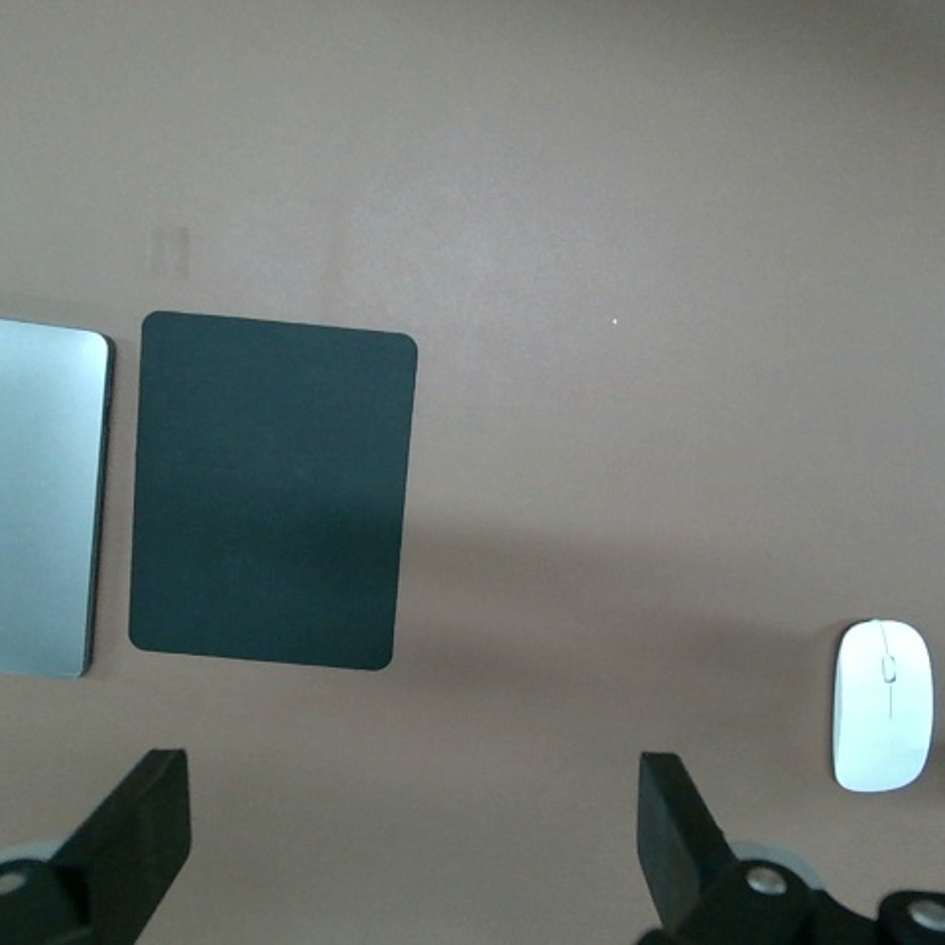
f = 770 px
- teleop check: sideways distance from claw to the mouse at (x=884, y=703)?
- Right: 27 cm
- how much further forward from the jaw tips to the mouse at (x=884, y=703)
- 29 cm
